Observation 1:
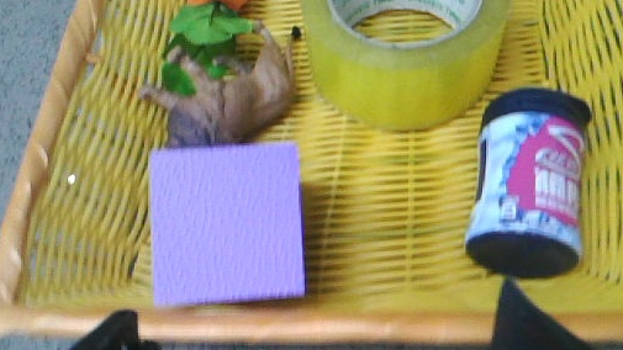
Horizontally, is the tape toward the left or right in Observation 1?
right
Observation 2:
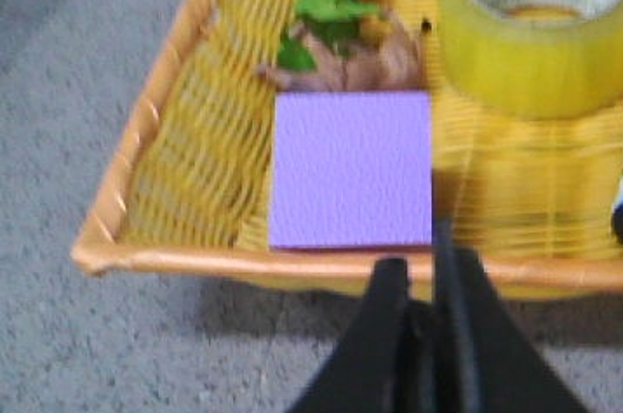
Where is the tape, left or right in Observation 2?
right
